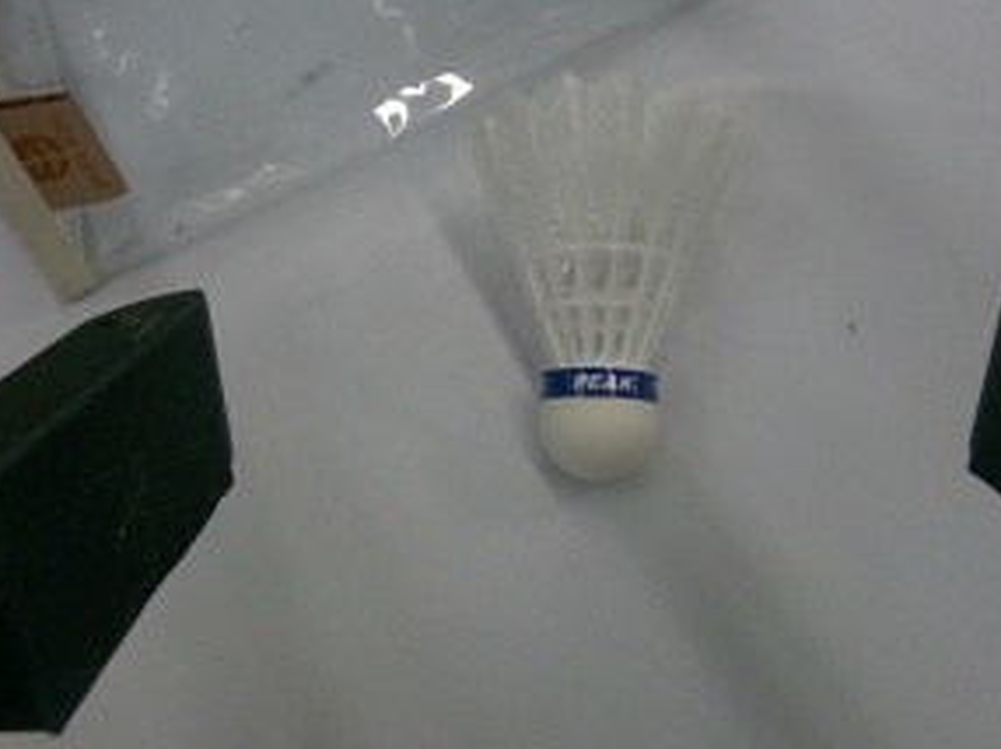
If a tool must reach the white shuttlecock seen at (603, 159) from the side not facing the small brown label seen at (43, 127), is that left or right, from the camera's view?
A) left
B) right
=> B)
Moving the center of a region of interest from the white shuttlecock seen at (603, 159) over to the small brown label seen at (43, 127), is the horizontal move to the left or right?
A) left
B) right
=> A)
